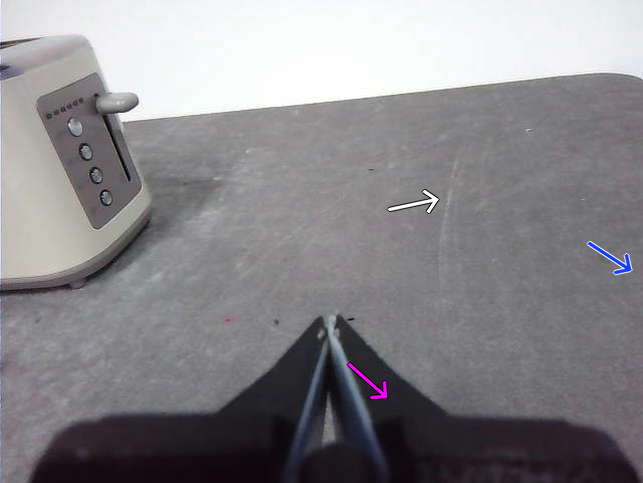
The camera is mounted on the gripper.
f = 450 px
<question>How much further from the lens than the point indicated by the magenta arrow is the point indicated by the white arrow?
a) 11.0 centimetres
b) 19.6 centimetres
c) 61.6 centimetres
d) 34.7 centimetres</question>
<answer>d)</answer>
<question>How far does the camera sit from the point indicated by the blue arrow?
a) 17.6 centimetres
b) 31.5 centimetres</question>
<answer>b)</answer>
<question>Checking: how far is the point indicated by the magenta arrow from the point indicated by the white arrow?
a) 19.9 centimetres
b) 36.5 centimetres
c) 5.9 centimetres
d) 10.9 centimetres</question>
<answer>b)</answer>
